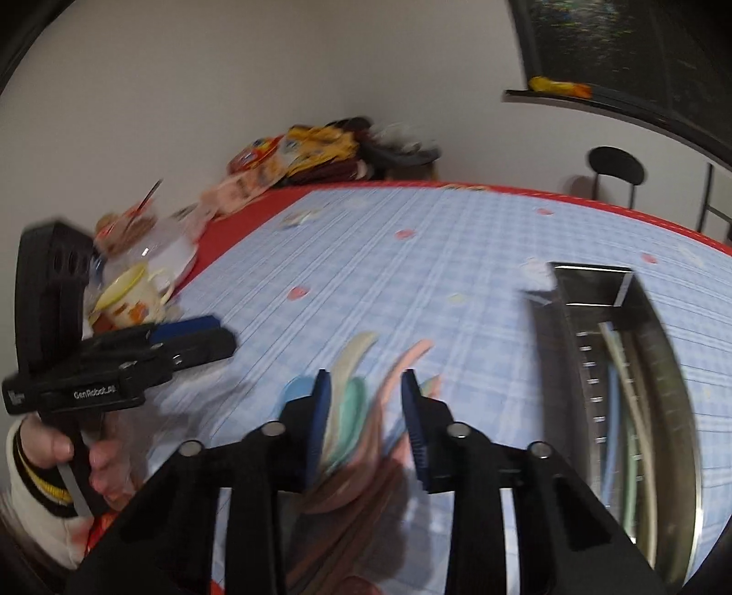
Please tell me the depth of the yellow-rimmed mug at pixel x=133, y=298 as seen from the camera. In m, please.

0.283 m.

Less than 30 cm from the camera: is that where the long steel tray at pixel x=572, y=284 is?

Yes.

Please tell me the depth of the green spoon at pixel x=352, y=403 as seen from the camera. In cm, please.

17.0 cm.

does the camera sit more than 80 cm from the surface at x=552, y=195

No.

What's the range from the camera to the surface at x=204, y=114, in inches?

24.2 in.

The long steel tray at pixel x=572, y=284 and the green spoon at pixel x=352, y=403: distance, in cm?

21.1 cm.

